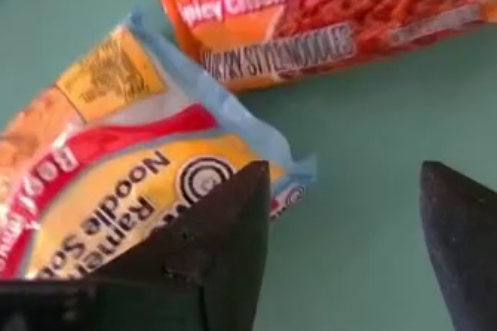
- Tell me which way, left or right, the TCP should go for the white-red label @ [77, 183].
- left
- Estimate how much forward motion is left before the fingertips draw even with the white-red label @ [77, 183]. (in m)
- 0.061 metres
